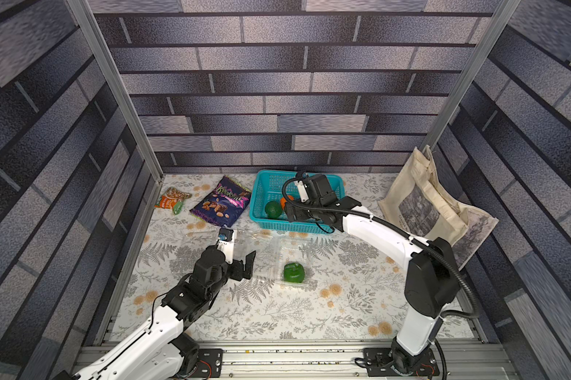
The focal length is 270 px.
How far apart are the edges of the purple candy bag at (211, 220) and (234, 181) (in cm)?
20.6
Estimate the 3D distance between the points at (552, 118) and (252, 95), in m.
0.844
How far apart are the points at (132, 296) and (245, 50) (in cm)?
89.6
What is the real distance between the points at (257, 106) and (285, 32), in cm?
26.8
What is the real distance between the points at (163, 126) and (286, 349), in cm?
93.2
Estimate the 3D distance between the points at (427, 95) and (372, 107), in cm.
19.8
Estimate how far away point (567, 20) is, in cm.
60.3
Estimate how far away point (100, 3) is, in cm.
75.4
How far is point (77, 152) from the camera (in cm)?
75.5
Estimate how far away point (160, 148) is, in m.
1.167
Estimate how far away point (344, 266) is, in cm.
95.2
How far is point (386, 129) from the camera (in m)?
1.099
